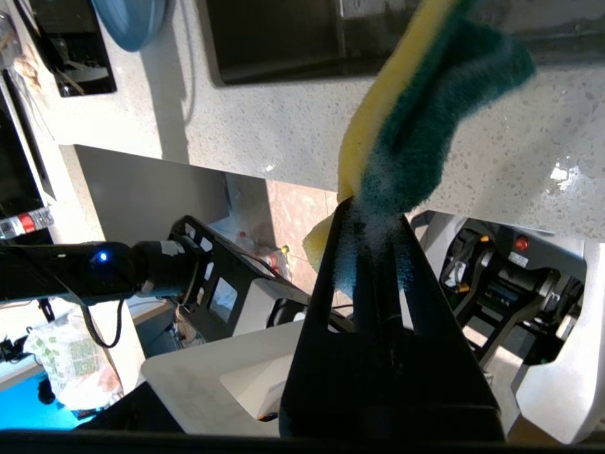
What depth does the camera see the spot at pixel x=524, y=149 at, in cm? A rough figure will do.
Approximately 24 centimetres.
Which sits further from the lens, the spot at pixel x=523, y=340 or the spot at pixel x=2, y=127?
The spot at pixel x=2, y=127.
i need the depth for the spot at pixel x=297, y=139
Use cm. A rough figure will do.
Approximately 39 centimetres.
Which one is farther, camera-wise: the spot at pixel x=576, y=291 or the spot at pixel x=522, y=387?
The spot at pixel x=522, y=387.
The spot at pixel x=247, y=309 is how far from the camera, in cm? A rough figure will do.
Approximately 58 centimetres.
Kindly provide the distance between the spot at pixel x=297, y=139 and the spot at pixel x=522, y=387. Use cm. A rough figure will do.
Approximately 100 centimetres.
